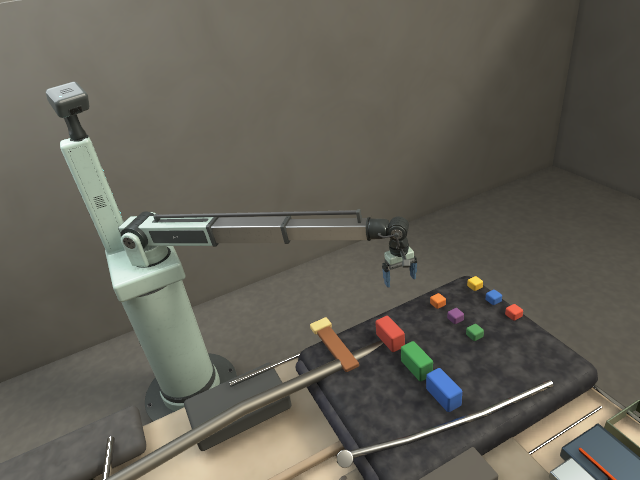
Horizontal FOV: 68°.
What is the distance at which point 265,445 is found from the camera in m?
1.701

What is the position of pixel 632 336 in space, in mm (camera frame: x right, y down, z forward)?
(1629, 503, 2472)

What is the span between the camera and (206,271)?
302.0 cm

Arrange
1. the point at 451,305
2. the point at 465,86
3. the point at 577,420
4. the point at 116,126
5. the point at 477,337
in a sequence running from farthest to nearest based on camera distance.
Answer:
the point at 465,86, the point at 116,126, the point at 451,305, the point at 477,337, the point at 577,420

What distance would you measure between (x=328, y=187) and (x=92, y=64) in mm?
1535

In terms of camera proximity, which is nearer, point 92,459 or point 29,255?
point 92,459

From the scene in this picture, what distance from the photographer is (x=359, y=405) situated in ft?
5.348

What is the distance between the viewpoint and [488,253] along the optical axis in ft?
10.499

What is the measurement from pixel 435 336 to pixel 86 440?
133.7cm

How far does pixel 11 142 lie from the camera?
2219 mm

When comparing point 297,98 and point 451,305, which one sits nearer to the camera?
point 451,305

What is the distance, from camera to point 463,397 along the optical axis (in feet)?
5.276

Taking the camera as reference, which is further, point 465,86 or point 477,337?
point 465,86

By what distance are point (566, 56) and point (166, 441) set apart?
3747 millimetres

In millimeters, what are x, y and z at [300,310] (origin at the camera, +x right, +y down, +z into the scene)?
(-121, 438, 2943)

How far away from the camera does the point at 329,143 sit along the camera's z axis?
3007 millimetres

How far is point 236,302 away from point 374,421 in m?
1.685

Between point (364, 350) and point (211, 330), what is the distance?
1357 millimetres

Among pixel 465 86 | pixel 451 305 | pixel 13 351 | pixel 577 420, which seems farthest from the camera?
pixel 465 86

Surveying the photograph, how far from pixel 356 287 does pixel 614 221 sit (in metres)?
1.907

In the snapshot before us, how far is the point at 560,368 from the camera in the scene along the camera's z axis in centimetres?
166.0

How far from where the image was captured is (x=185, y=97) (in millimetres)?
2483

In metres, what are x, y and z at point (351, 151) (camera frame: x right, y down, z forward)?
(0.207, -0.581, 3.111)
